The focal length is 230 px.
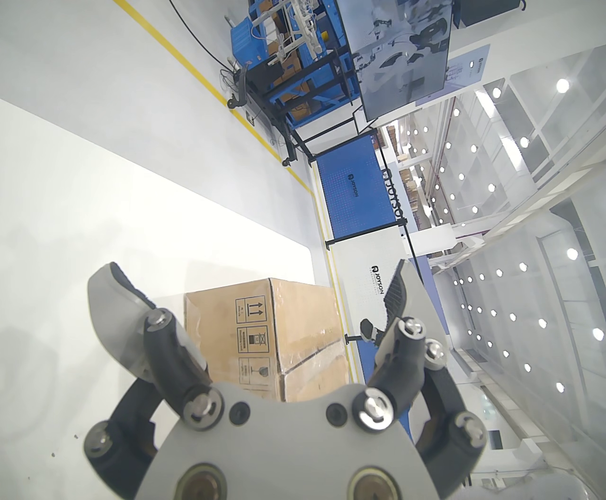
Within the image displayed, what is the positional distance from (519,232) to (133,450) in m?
6.08

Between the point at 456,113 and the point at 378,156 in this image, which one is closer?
the point at 378,156

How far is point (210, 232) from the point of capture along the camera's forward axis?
0.46 m

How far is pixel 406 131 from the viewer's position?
17.183ft

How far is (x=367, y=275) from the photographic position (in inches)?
121.22

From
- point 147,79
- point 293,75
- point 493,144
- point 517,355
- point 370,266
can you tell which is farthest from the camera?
point 517,355

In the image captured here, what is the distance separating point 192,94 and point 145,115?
1.771 feet

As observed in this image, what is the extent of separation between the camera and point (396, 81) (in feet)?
6.87

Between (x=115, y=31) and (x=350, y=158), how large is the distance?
120.53 inches

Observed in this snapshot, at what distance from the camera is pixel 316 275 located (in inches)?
109.00

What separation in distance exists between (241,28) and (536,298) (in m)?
6.52

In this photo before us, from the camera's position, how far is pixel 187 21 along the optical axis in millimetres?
1631

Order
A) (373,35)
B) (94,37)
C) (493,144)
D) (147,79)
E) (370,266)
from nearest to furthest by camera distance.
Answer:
(94,37), (147,79), (373,35), (370,266), (493,144)

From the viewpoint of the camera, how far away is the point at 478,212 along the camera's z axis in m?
4.84

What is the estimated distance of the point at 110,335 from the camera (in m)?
0.08

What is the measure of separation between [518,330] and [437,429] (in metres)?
7.12

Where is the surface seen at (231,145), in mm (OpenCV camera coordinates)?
(-463, -867, 1785)

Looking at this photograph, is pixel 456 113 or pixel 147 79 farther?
pixel 456 113

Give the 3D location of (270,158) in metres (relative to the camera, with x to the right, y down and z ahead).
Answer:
(-0.202, -1.017, 2.408)

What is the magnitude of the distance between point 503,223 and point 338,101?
150.22 inches

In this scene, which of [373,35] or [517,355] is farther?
[517,355]

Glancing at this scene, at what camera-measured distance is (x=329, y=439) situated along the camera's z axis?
5.2cm

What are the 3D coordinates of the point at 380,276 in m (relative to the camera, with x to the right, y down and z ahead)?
(1.206, 0.299, 2.996)
